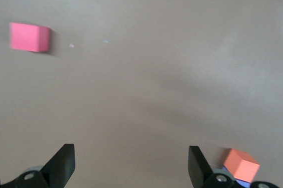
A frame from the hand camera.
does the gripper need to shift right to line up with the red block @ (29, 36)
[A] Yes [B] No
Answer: [B]
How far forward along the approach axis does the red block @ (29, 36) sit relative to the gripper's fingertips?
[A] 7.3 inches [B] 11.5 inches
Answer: [B]
